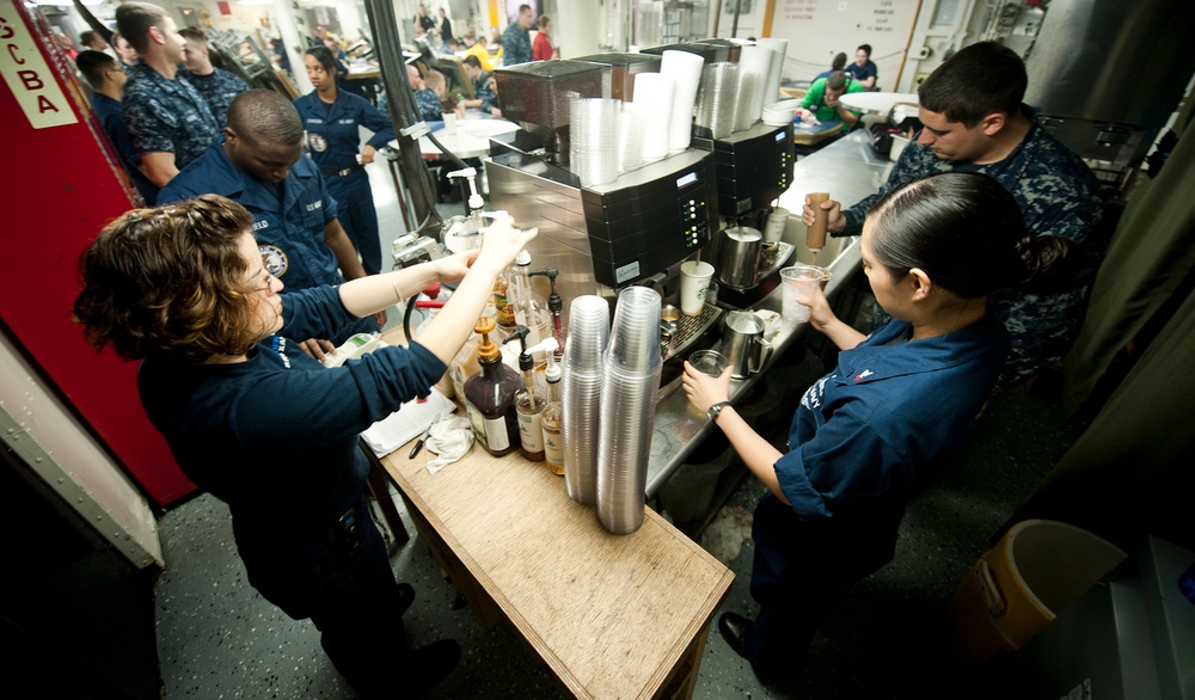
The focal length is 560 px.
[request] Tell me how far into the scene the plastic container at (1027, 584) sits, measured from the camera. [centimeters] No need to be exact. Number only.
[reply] 185
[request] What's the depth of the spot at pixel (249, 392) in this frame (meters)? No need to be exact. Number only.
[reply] 1.11
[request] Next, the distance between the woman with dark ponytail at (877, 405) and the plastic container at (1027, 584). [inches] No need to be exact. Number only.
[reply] 48
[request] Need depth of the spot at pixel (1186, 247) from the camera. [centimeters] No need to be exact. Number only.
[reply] 212
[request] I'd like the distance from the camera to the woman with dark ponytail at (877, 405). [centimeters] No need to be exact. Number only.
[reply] 120
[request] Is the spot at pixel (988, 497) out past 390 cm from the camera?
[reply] no
